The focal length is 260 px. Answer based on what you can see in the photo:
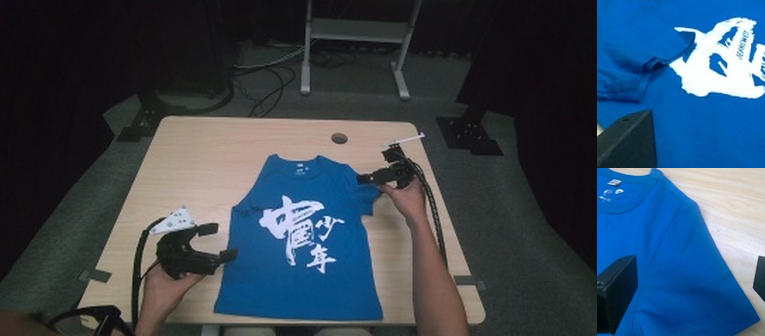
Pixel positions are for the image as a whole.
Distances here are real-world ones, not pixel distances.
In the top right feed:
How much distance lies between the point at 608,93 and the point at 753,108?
0.113 meters

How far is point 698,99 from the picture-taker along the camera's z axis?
0.212m

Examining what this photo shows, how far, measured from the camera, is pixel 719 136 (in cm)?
18.5

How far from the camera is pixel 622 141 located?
7.6 centimetres

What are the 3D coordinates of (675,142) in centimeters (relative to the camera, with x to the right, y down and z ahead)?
(-0.4, 4.1, 17.8)

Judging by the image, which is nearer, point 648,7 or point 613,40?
point 613,40

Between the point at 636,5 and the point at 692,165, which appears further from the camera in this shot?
the point at 636,5

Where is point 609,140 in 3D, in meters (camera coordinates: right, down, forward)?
(-0.019, 0.016, 0.076)

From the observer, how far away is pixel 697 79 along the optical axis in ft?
0.751

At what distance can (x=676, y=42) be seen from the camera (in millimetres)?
262

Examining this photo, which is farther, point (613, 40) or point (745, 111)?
point (613, 40)

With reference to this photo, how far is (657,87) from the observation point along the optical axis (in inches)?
8.53

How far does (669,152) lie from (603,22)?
154 mm

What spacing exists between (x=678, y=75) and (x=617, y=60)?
0.050m

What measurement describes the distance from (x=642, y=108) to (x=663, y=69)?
1.86 inches

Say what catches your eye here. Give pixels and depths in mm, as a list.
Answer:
- shirt (736, 141): 183 mm

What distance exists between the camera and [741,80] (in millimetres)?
234

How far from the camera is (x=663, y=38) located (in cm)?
26.4
